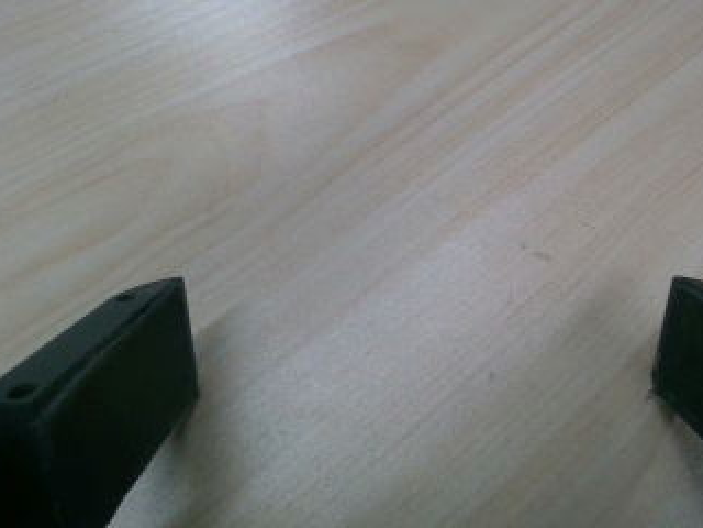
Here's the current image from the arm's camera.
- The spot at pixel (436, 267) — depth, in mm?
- around 108 millimeters
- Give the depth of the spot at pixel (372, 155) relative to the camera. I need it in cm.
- around 12.3 centimeters
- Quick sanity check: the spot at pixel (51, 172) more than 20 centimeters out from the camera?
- no
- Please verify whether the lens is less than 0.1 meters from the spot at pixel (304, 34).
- no
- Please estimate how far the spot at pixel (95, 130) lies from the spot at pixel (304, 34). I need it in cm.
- around 6.5 centimeters
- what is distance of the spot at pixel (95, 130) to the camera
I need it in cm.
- around 13.1 centimeters
